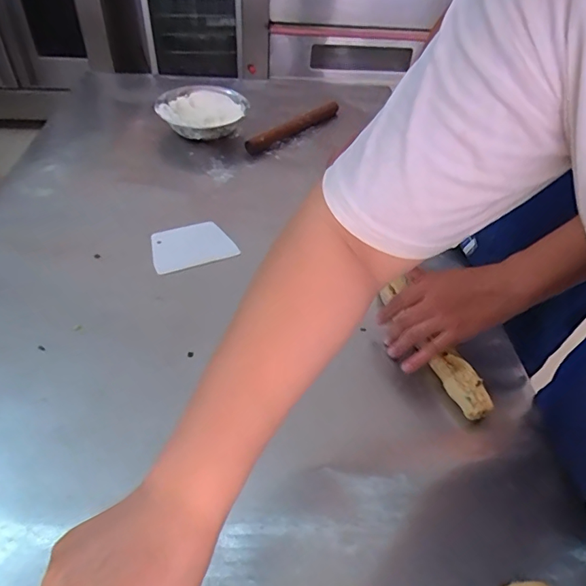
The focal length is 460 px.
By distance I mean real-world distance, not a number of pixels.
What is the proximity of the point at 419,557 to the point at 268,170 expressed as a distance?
2.316 feet

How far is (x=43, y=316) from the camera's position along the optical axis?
634 millimetres

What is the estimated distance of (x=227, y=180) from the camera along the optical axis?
2.798 ft

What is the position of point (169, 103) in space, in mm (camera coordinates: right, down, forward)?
(-255, -391, 945)

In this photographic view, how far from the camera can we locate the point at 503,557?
447mm

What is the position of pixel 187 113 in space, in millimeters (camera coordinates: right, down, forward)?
(-215, -365, 929)

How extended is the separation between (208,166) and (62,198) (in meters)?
0.276

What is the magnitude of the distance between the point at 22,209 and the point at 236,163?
1.305 ft

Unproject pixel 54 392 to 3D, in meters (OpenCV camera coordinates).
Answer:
(-0.285, 0.119, 0.548)

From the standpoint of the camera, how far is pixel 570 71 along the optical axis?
8.52 inches

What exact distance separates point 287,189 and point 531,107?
28.04 inches

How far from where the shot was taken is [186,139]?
0.925 metres

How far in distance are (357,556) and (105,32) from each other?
2.168 meters

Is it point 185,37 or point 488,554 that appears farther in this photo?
point 185,37

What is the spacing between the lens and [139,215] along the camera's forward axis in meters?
0.762

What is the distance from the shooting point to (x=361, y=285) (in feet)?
1.078

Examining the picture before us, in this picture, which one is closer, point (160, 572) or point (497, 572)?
point (160, 572)

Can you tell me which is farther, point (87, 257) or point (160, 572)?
point (87, 257)

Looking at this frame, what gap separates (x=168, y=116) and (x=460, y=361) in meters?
0.714

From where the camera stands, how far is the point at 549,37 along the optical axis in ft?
0.698

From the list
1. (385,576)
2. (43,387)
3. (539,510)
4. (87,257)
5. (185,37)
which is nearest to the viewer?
(385,576)

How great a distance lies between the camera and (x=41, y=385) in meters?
0.547

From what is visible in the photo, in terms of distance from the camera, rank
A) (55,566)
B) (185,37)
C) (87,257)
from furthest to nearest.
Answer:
1. (185,37)
2. (87,257)
3. (55,566)
